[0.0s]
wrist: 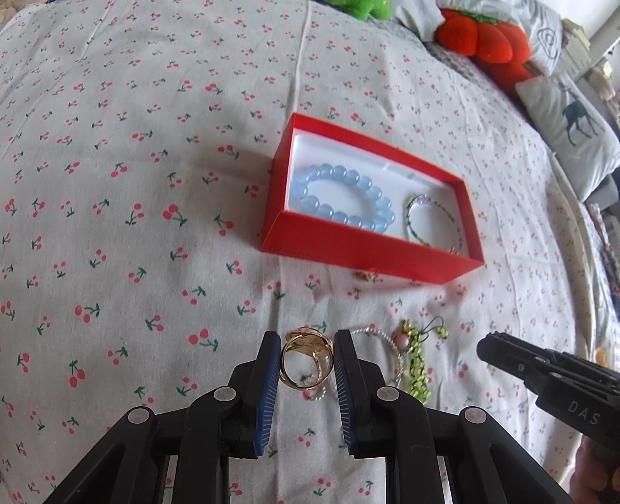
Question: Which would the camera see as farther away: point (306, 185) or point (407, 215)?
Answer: Point (407, 215).

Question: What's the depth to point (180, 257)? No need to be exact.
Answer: 18 centimetres.

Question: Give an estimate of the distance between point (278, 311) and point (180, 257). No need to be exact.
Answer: 8 centimetres.

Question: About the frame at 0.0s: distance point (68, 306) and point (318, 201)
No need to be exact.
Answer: 19 centimetres.

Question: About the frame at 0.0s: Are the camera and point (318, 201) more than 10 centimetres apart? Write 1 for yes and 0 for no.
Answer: 1

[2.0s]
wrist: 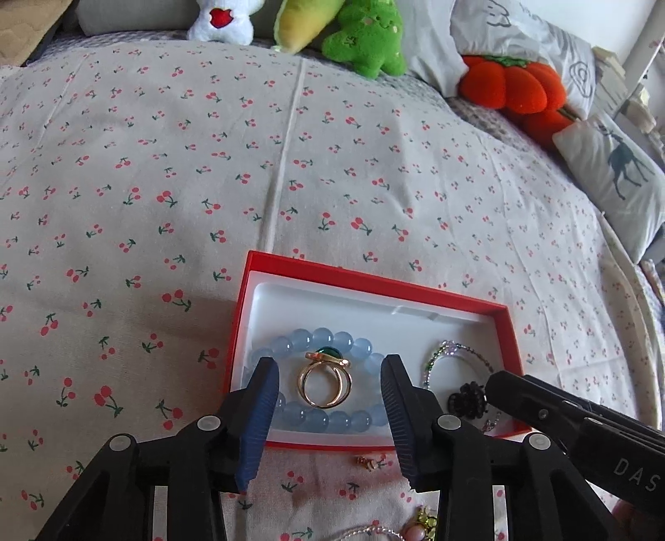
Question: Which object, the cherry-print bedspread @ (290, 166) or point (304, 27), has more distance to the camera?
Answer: Point (304, 27).

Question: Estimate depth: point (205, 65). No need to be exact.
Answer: 28 centimetres.

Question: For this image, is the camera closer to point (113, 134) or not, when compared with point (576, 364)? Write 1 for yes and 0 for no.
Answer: 1

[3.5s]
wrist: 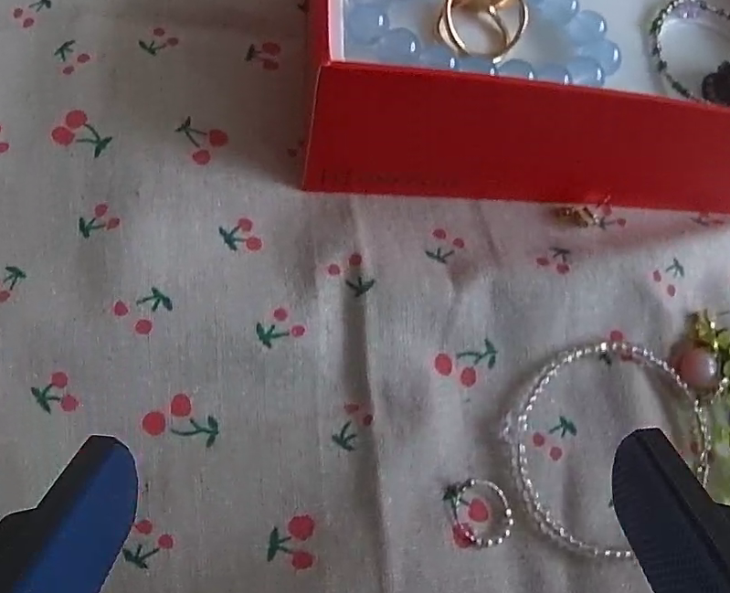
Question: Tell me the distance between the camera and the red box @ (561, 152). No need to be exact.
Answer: 18 centimetres.

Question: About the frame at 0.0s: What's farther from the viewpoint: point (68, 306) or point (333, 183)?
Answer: Point (333, 183).

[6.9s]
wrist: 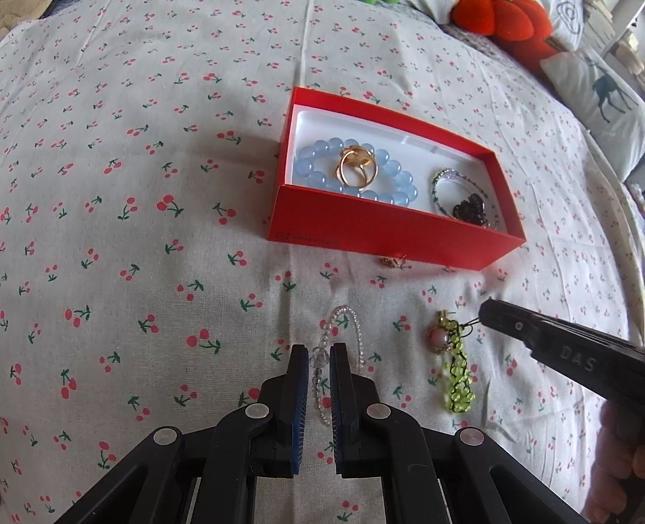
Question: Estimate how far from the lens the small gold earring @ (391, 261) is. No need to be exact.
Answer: 21 centimetres.

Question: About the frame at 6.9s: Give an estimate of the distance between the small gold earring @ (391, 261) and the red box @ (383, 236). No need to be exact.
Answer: 3 centimetres.

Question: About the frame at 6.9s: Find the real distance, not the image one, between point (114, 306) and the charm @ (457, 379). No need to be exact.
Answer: 23 centimetres.

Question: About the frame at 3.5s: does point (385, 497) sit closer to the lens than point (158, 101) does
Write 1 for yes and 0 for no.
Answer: 1

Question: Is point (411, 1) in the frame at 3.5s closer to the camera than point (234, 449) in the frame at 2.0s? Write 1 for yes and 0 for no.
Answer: 0

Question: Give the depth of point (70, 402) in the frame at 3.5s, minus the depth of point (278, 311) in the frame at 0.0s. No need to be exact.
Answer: -3 centimetres.

